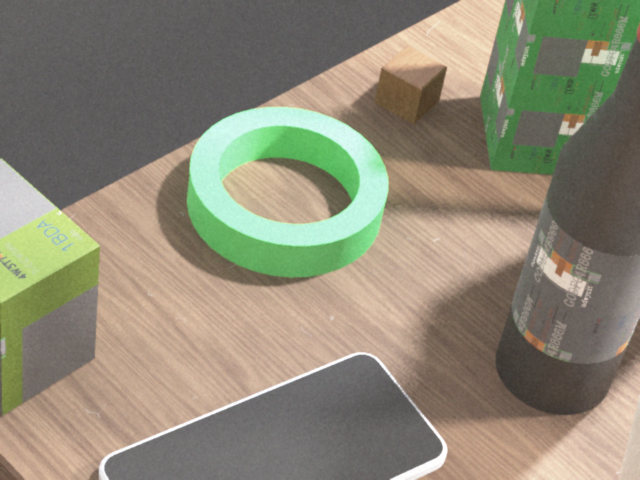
Input: Tell me the distance between the camera and the cube at (410, 84).
[a] 924 millimeters
[b] 1902 millimeters
Output: a
Input: What's the distance from my viewpoint to the phone at (297, 434)?
[a] 764 millimeters
[b] 474 millimeters
Output: a
Input: How far away does the spot at pixel (192, 207) sit from the point where this was shot?
[a] 2288 millimeters
[b] 858 millimeters
[c] 1401 millimeters
Output: b
Input: Which one's nearer, the spot at pixel (377, 34) or the spot at pixel (112, 335)?
[a] the spot at pixel (377, 34)
[b] the spot at pixel (112, 335)
Output: b
Input: Estimate the true distance between the cube at (410, 84) and the phone at (297, 434).
[a] 518 millimeters
[b] 249 millimeters
Output: b
Input: in the picture how much farther away the spot at pixel (311, 32) is than the spot at pixel (562, 126)
[a] 1212 millimeters
[b] 465 millimeters
[c] 751 millimeters
[d] 288 millimeters
Output: a
Input: If I drew a straight line from the spot at pixel (268, 418) to the spot at pixel (377, 34), how long would it be?
[a] 1407 millimeters
[b] 887 millimeters
Output: a
